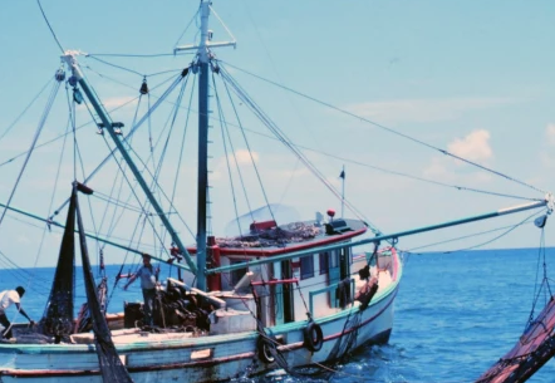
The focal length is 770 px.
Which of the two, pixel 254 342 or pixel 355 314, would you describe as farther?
pixel 355 314

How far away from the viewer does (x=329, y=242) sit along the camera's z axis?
20329mm

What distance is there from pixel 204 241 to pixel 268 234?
9.21 ft

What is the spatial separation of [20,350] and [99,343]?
1.41 m

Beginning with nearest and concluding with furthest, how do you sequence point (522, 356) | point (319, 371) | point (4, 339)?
point (4, 339) < point (522, 356) < point (319, 371)

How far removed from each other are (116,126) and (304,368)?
7.89 m

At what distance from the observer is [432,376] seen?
21472mm

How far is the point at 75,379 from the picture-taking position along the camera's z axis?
46.8 feet

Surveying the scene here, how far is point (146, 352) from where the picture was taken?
608 inches

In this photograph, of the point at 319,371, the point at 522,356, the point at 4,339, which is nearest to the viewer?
the point at 4,339

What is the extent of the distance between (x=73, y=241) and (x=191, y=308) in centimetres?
404

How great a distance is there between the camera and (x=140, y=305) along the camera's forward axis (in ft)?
60.6

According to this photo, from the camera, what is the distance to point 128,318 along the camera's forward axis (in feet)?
60.9

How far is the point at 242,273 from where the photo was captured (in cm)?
1980

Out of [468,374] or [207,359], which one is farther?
[468,374]

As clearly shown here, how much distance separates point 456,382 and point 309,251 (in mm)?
5000

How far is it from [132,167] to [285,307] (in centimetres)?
583

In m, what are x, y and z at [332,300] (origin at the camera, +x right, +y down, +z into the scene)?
(1.52, 3.08, 21.91)

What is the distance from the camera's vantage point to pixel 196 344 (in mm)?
16372

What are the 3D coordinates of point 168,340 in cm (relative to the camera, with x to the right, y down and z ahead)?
(-226, 311, 1592)

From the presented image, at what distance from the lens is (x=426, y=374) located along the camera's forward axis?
21.6m

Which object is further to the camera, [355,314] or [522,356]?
[355,314]

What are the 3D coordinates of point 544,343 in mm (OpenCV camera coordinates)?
(5285, 3036, 15887)
